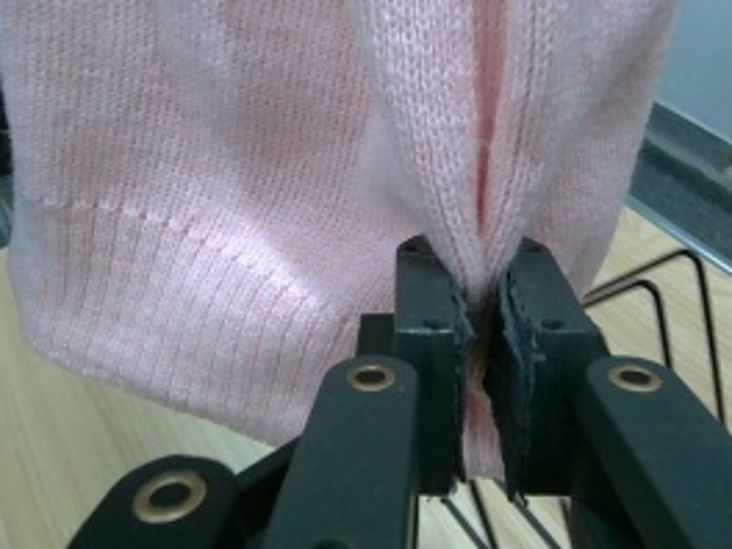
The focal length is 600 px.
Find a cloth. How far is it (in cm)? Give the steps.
Position in the image: (309, 84)
Edge pixels: (15, 177), (628, 177)
Size in the image = 628 − 15 = 613 px
Physical size ≈ 12.3 cm
Distance from the camera = focal length × physical size / size in the image = 600 × 12.3 / 613 = 12.0 cm
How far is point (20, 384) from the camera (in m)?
0.396
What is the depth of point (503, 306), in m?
0.090
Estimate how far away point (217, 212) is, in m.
0.135
